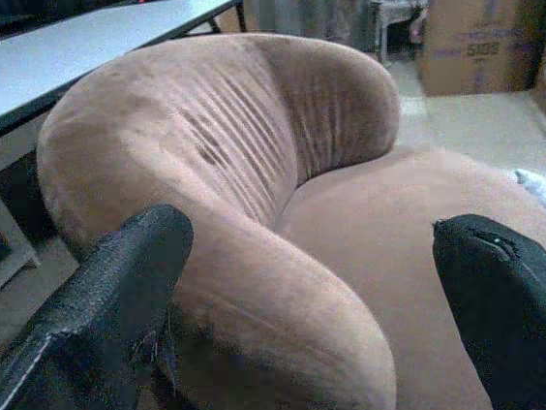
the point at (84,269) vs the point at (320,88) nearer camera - the point at (84,269)
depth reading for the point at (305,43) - 900mm
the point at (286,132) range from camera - 859mm
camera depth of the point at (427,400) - 463mm
